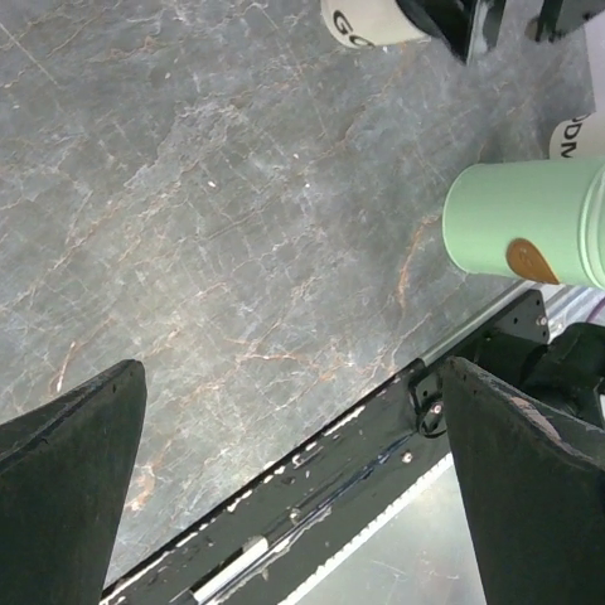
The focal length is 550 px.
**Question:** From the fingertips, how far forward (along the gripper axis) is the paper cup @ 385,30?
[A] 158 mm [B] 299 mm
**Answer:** [B] 299 mm

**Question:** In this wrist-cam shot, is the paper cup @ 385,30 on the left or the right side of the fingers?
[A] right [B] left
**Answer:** [A] right

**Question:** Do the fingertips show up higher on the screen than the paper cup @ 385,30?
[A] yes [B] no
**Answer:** [B] no

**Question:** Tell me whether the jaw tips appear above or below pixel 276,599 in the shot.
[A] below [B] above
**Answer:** [B] above

